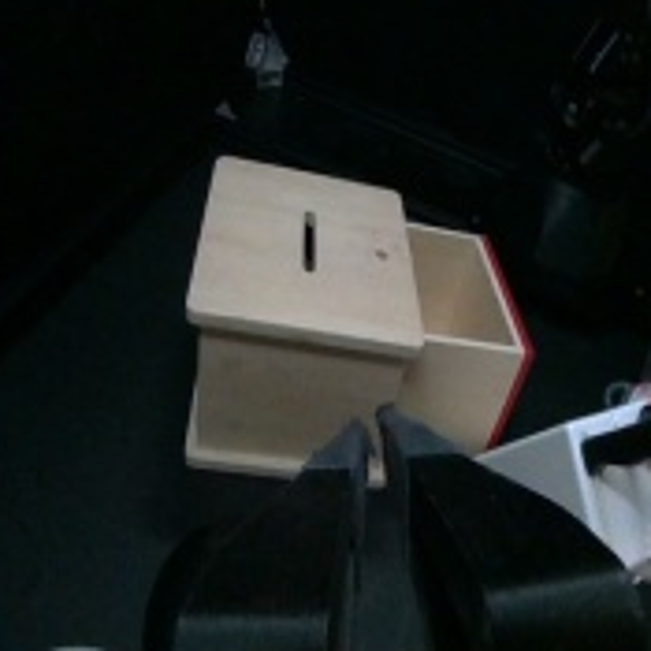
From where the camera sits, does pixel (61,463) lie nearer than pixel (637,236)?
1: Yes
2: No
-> 1
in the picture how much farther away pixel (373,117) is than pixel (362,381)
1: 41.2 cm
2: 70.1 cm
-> 1
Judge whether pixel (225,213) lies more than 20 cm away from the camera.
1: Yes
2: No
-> 1
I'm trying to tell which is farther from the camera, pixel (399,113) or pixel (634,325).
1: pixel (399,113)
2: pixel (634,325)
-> 1
